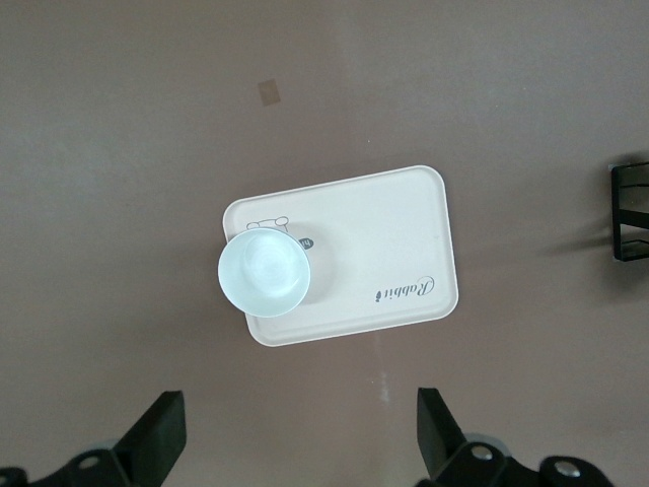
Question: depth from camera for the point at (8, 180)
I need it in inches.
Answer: Maybe 21.5 in.

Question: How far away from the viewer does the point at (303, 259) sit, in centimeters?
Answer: Somewhere near 51.0 cm.

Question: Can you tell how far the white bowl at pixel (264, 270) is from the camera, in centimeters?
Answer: Maybe 54.8 cm.

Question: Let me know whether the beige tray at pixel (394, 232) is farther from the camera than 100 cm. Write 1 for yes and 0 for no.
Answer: 0

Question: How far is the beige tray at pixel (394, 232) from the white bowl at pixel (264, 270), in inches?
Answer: I get 7.4 in.

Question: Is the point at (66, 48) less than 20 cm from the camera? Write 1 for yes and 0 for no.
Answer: 0

